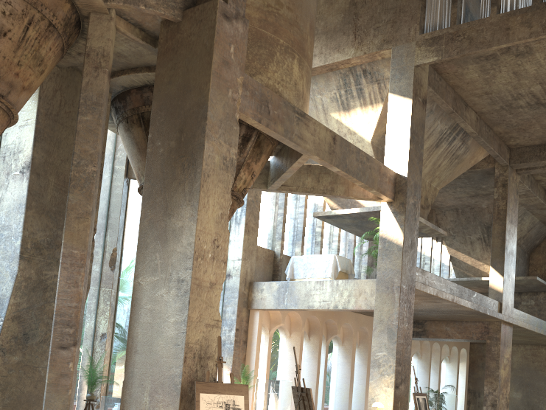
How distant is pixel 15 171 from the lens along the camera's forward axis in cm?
1069

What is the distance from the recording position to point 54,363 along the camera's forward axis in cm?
815

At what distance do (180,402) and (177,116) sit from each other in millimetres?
3748

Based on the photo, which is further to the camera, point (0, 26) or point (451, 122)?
point (451, 122)

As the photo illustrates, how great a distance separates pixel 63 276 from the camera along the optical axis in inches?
332

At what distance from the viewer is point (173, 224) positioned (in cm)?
846

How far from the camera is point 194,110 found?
8742 mm

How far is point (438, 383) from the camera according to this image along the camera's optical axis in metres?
25.2

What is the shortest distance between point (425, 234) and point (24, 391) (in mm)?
12649

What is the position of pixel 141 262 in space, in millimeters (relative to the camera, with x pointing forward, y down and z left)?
(8667, 771, 1746)

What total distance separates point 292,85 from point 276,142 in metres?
1.28

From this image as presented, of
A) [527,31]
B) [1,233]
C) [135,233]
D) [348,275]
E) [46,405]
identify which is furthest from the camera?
[135,233]

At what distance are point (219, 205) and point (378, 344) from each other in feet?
21.9

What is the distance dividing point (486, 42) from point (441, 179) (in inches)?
260

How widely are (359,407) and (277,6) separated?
1360cm

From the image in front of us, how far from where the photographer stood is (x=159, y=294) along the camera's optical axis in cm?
831

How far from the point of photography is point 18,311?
1012 centimetres

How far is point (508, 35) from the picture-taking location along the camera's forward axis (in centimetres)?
1387

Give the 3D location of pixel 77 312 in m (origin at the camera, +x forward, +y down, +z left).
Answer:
(8.34, 1.38, 2.53)

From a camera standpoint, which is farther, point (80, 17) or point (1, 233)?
point (1, 233)

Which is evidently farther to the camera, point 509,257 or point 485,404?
point 509,257

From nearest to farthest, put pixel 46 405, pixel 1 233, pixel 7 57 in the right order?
pixel 46 405 → pixel 7 57 → pixel 1 233

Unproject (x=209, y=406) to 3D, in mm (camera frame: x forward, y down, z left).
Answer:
(7472, 2382, 761)
